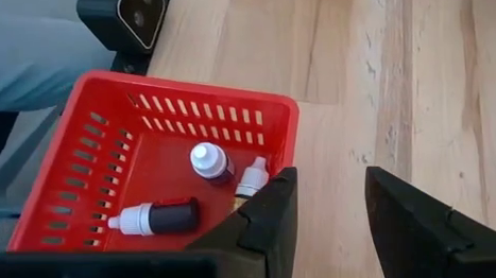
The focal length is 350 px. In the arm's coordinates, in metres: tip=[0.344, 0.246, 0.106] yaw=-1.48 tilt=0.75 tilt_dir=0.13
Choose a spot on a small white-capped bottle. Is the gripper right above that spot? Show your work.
Small white-capped bottle: pixel (211, 162)
Spot straight below the gripper: (322, 219)
Gap right in the picture ≈ -0.056 m
Gap up in the picture ≈ 0.022 m
Picture right, in the arm's axes = (cos(yaw), sin(yaw)) = (cos(-1.48), sin(-1.48)) = (0.091, -0.996)
Picture up, in the arm's axes = (-sin(yaw), cos(yaw)) = (0.996, 0.091)
Move = gap right * picture right + gap up * picture up = -0.056 * (0.091, -0.996) + 0.022 * (0.996, 0.091) = (0.017, 0.058) m
Goal = tip + move = (0.344, 0.246) + (0.017, 0.058) = (0.361, 0.304) m
Length of the move = sqrt(0.017^2 + 0.058^2) = 0.060 m
Lined up (within 0.02 m)? 0.060 >= 0.02, so no
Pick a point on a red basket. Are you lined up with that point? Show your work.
Red basket: pixel (136, 121)
Spot straight below the gripper: (322, 219)
Gap right in the picture ≈ -0.111 m
Gap up in the picture ≈ 0.053 m
Picture right, in the arm's axes = (cos(yaw), sin(yaw)) = (cos(-1.48), sin(-1.48)) = (0.091, -0.996)
Picture up, in the arm's axes = (-sin(yaw), cos(yaw)) = (0.996, 0.091)
Move = gap right * picture right + gap up * picture up = -0.111 * (0.091, -0.996) + 0.053 * (0.996, 0.091) = (0.043, 0.115) m
Goal = tip + move = (0.344, 0.246) + (0.043, 0.115) = (0.387, 0.361) m
Length of the move = sqrt(0.043^2 + 0.115^2) = 0.123 m
Lined up (within 0.02 m)? 0.123 >= 0.02, so no
